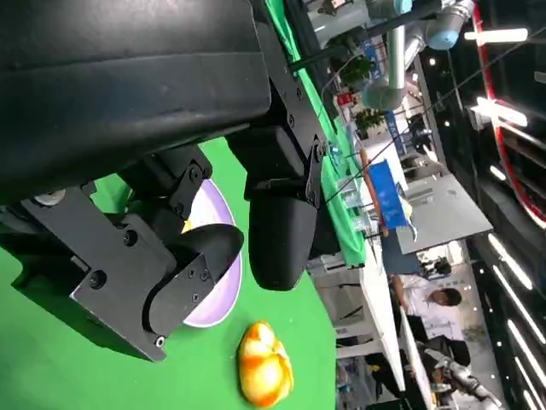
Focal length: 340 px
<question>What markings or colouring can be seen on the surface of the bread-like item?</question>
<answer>Its surface has patchy golden-brown and pale yellow colouring.</answer>
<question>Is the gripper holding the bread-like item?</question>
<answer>No, it is not.</answer>
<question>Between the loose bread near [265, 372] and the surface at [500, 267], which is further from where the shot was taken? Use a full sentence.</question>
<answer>Between the surface at [500, 267] and the loose bread near [265, 372], the greater distance from the camera belongs to the surface at [500, 267].</answer>
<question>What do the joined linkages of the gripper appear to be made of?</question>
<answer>They appear to be made of dark-coated metal.</answer>
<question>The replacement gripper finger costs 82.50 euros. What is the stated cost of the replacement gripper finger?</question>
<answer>The replacement gripper finger costs 82.50 euros.</answer>
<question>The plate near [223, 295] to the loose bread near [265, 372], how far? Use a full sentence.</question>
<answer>From the plate near [223, 295] to the loose bread near [265, 372] it is 0.11 meters.</answer>
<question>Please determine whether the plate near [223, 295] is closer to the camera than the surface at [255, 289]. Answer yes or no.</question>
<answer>yes</answer>
